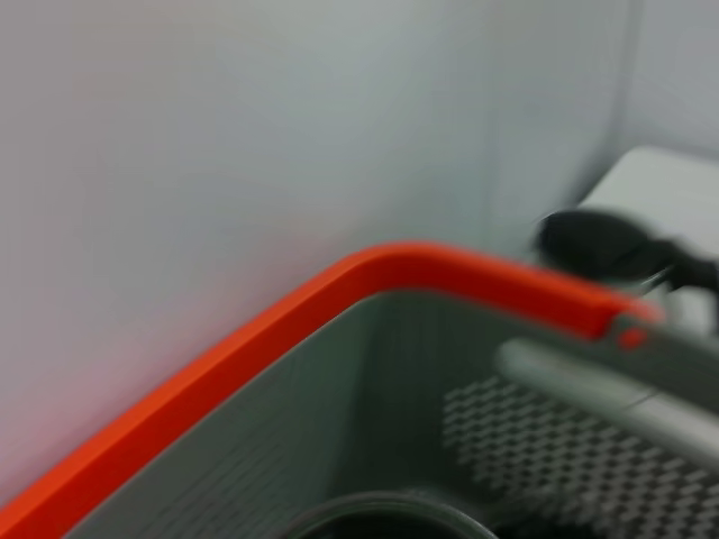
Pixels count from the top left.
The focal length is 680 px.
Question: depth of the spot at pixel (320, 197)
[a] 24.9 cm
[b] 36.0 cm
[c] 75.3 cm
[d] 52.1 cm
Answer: b

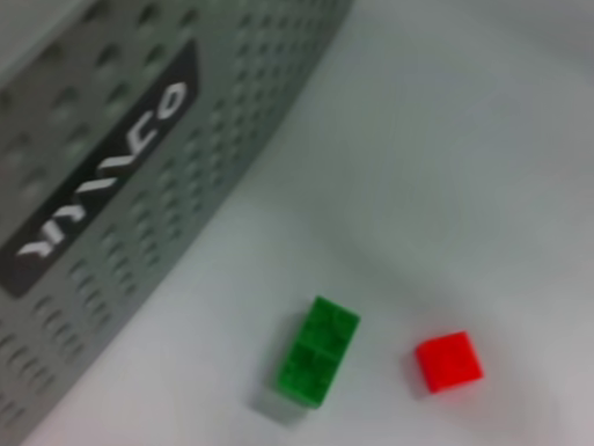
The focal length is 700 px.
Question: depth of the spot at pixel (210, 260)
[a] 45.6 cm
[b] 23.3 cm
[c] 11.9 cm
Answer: b

